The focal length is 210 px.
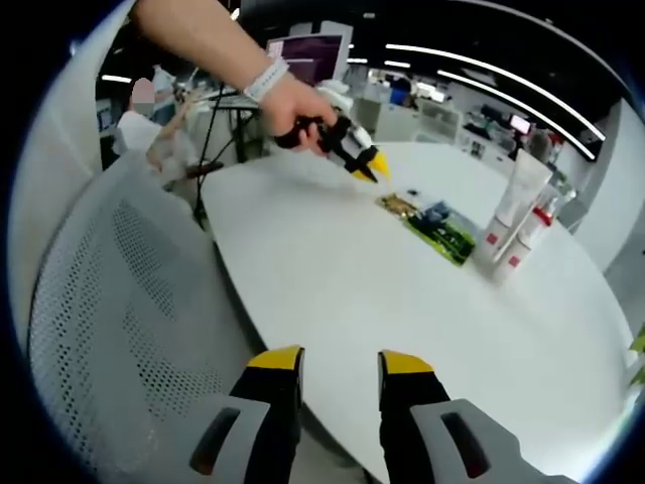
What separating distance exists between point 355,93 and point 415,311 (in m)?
3.56

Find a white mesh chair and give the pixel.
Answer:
(121, 303)

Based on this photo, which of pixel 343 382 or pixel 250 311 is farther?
pixel 250 311

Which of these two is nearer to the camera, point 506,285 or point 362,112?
point 506,285

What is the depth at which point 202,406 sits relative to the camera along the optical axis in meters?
0.05

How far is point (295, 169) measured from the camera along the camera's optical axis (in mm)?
426

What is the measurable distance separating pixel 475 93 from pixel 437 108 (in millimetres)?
3792

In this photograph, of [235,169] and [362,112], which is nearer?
[235,169]

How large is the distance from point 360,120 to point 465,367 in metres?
3.72

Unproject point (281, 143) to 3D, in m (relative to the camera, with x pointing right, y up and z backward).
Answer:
(-0.073, 0.146, -0.254)

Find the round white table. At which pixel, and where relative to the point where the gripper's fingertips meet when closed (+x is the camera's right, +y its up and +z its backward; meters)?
(333, 292), offset (-0.014, 0.012, -0.098)

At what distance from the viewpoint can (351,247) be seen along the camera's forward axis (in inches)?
10.97

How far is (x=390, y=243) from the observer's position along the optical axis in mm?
293

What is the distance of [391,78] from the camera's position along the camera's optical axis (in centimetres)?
357.2

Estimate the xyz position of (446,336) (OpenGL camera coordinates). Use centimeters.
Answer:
(12.2, -9.3, -20.0)

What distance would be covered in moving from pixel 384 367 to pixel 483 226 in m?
0.42

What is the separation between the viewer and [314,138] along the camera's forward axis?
268mm

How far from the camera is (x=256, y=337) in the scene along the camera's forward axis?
0.19 metres

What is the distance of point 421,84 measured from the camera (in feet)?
12.24
